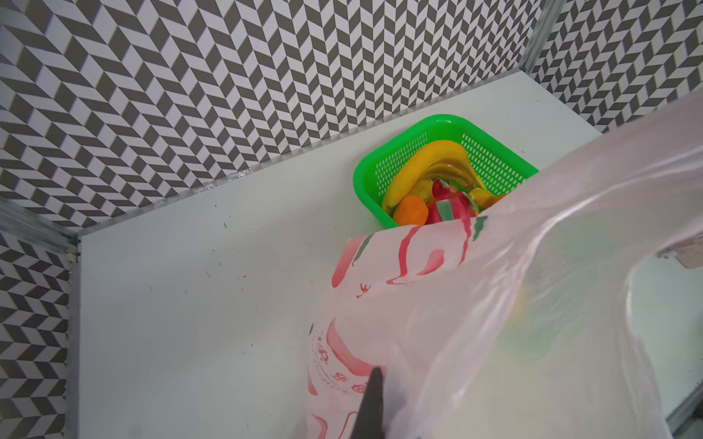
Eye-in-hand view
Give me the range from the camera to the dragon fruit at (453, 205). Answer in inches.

14.9 inches

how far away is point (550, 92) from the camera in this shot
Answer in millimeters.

719 millimeters

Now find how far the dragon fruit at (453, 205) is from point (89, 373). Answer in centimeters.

59.4 centimeters

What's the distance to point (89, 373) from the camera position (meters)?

0.364 meters

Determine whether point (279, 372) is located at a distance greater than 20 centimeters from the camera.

Yes

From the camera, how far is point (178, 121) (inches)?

17.7 inches

